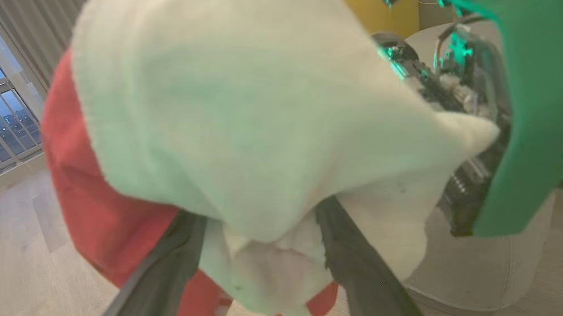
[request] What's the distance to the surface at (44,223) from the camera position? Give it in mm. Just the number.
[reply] 1529
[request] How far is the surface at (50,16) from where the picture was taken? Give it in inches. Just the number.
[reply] 108.9
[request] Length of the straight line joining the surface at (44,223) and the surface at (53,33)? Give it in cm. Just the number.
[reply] 239.5
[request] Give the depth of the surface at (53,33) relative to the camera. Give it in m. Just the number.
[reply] 2.803
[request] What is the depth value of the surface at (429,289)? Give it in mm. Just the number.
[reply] 468
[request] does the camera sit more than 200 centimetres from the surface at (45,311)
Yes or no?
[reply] No.
